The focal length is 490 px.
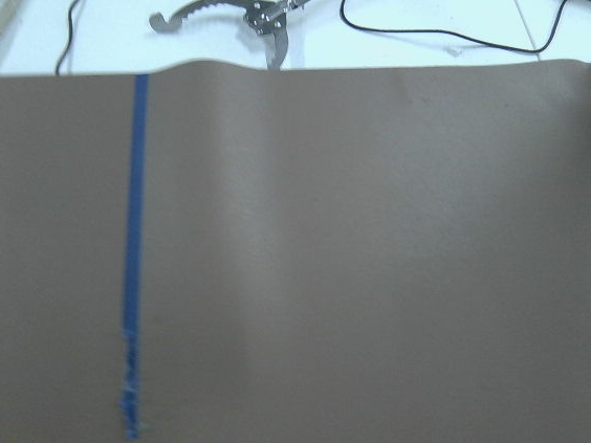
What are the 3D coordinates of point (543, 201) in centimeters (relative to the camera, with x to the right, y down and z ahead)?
(18.1, -1.5, 35.9)

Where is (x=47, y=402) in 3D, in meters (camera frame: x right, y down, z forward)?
(-0.148, 0.108, 0.287)

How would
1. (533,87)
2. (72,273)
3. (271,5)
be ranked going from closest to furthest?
1. (72,273)
2. (533,87)
3. (271,5)

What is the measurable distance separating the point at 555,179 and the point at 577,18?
35.1 cm

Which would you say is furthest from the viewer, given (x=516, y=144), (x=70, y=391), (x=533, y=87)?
(x=533, y=87)

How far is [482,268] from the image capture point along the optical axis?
13.15 inches

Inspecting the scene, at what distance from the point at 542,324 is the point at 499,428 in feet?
0.245

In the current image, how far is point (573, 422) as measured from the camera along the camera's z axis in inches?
11.42

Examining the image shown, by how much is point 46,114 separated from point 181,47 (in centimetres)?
21.9

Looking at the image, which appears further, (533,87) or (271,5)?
(271,5)

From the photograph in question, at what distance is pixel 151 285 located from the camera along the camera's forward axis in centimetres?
32.2

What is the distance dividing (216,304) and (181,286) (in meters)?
0.027

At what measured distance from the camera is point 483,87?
0.408m

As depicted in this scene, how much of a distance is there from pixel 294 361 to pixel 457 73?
27.6 centimetres

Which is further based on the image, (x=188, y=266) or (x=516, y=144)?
(x=516, y=144)

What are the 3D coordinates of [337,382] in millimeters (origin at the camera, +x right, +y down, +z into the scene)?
(26, 99, 297)

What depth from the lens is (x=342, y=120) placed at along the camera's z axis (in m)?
0.388

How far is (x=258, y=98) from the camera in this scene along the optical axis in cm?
39.5

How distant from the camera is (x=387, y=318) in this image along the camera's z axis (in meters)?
0.316

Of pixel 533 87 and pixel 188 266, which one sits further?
pixel 533 87

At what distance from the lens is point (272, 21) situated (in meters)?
0.551

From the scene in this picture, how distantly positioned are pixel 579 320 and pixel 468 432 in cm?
10.7

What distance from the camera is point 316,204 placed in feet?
1.158
